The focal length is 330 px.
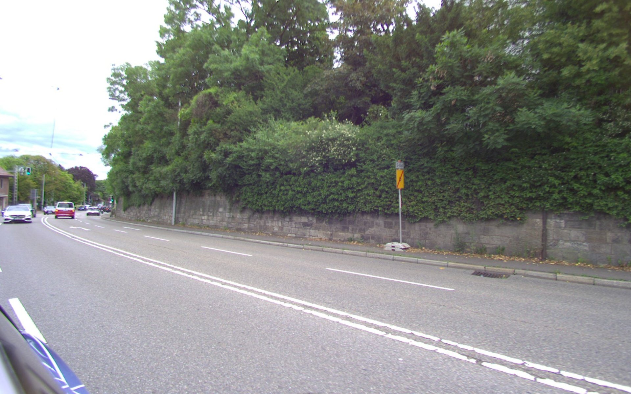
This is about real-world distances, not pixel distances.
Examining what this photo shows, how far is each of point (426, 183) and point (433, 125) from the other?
1.98 metres

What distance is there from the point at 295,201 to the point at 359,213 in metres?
3.39

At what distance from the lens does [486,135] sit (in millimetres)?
8790

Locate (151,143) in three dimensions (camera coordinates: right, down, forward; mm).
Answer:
(-12970, -4159, 26700)

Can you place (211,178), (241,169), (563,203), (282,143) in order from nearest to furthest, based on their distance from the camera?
(563,203), (282,143), (241,169), (211,178)

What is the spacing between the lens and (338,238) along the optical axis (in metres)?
13.5

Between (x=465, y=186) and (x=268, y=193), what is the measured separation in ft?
30.0

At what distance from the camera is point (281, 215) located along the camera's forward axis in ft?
52.8

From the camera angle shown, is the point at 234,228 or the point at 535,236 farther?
the point at 234,228

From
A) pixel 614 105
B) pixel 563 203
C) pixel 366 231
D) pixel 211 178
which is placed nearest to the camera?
pixel 614 105

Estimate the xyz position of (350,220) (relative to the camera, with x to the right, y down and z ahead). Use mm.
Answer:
(1610, 960, 13265)

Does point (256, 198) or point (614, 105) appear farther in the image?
point (256, 198)

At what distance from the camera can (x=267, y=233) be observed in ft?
55.0

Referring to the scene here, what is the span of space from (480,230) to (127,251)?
37.0 ft

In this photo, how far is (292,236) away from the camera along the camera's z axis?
608 inches

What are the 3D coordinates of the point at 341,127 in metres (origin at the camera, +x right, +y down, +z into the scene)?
(1.27, -2.70, 13.35)

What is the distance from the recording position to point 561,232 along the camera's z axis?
8.69m

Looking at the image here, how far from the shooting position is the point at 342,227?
1350 cm

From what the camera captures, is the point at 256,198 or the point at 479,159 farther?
the point at 256,198

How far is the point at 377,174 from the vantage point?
12.1m

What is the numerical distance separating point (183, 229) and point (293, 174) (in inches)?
442

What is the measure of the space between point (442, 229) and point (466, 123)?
3358mm

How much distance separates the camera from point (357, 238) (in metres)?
12.9
